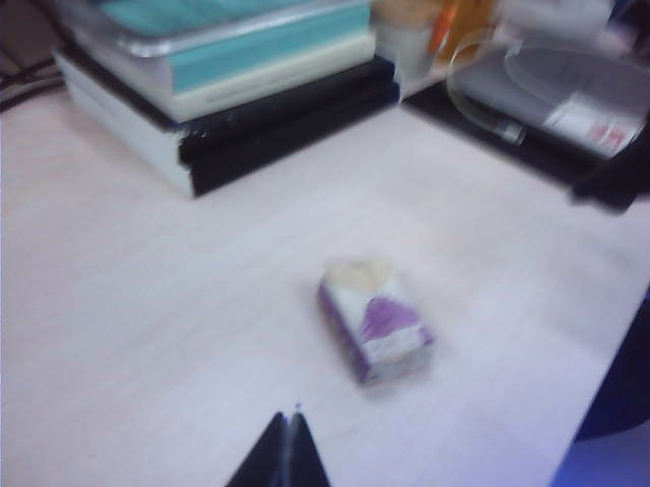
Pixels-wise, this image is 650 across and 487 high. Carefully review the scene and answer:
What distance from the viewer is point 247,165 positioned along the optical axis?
1.345 ft

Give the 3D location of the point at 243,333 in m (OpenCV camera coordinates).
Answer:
(-0.058, 0.057, 0.295)

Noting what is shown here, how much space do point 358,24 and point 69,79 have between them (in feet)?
0.959

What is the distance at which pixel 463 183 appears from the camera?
447mm

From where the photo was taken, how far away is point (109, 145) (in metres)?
0.419

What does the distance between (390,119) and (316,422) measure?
361 mm

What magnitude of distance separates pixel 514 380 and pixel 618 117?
15.71 inches

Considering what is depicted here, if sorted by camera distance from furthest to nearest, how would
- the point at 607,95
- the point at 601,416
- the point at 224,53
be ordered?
the point at 601,416 > the point at 607,95 > the point at 224,53

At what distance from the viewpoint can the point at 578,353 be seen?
0.318 m

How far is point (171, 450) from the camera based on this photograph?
23.8 cm

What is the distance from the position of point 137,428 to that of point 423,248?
23.8 cm

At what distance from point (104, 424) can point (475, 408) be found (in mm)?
209

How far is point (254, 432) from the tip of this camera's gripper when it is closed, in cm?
17.2

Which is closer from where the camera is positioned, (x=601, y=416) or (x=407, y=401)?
(x=407, y=401)

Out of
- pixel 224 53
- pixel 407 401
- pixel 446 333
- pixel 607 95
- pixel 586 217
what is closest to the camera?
pixel 407 401

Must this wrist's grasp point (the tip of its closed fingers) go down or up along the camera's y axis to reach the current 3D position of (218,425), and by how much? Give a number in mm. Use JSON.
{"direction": "down", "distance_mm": 60}

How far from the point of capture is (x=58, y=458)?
0.229 meters

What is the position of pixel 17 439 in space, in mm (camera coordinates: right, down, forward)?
(-159, 99, 232)

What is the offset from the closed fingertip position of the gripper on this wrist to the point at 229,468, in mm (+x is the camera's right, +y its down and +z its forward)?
(-44, 76, 141)

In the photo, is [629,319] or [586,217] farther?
[586,217]

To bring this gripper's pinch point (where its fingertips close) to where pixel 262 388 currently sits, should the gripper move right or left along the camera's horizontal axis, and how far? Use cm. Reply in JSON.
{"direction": "left", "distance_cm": 3.2}

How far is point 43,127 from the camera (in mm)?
426

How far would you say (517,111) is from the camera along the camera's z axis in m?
0.518

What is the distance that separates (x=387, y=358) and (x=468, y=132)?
1.088ft

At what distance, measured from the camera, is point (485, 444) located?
263 millimetres

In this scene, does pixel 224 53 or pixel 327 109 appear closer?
pixel 224 53

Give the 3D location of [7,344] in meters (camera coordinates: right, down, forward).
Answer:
(-0.189, 0.058, 0.268)
